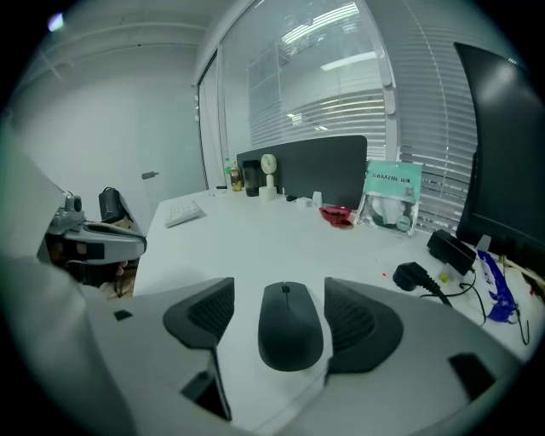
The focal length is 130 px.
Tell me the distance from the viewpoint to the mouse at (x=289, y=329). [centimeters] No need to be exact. The depth is 9 cm.
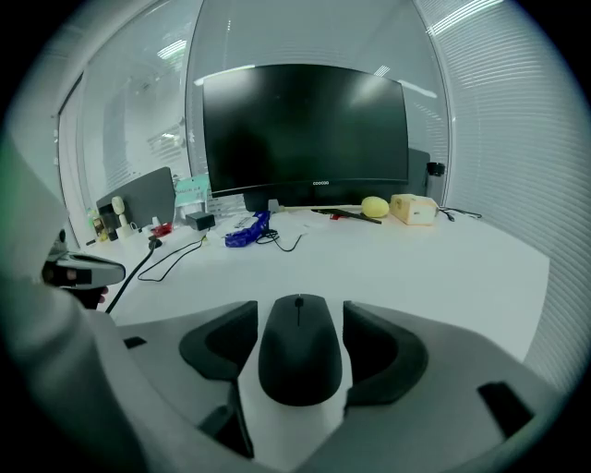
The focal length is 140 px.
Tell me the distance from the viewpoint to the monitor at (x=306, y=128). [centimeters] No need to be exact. The depth is 31 cm.
